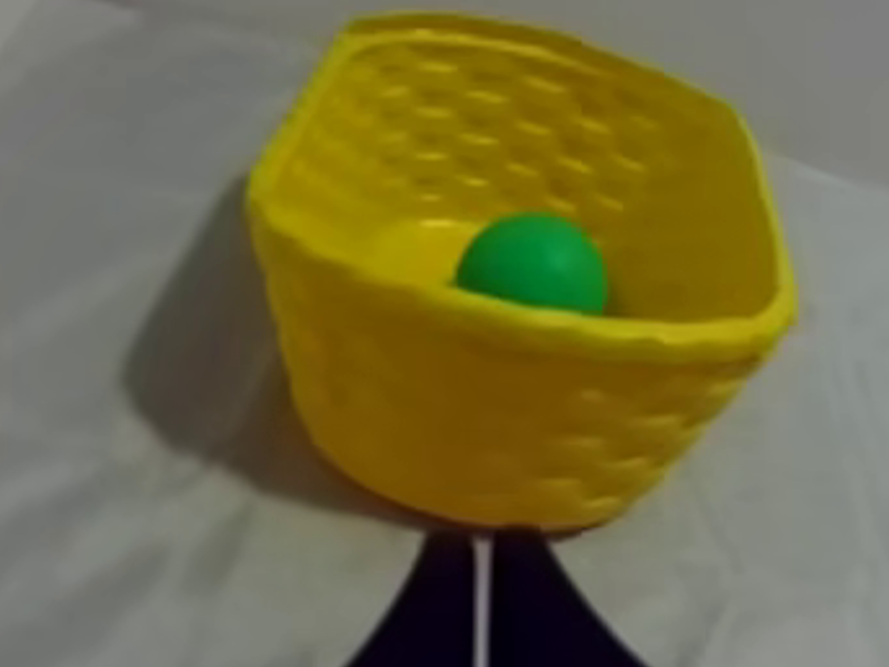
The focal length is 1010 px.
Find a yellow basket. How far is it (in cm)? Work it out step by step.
Pixel: (507, 414)
Endpoints: (254, 177), (746, 374)
Size in the image = sqrt((746 - 254)**2 + (374 - 177)**2) = 530 px
Real size ~ 17.8 cm
Depth = focal length * real size / size in the image = 1010 * 17.8 / 530 = 33.9 cm
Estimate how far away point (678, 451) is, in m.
0.353
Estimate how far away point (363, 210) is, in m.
0.488
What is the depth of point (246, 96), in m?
0.613
